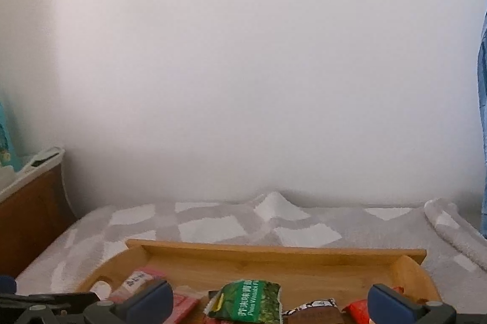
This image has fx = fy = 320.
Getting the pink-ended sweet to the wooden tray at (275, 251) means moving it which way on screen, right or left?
right
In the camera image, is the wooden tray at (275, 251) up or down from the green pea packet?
up
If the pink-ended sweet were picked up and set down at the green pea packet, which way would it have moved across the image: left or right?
right
